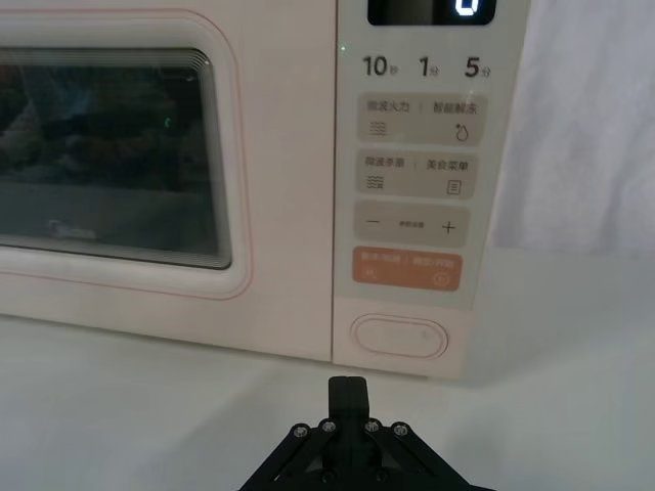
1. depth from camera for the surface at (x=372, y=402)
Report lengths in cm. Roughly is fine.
25
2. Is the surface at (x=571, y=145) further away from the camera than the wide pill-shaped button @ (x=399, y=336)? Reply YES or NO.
YES
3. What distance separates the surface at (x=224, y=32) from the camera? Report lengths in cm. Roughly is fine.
19
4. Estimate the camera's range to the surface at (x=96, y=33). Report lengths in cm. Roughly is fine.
20
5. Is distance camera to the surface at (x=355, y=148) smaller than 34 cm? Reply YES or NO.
YES
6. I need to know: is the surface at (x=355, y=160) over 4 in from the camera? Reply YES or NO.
YES
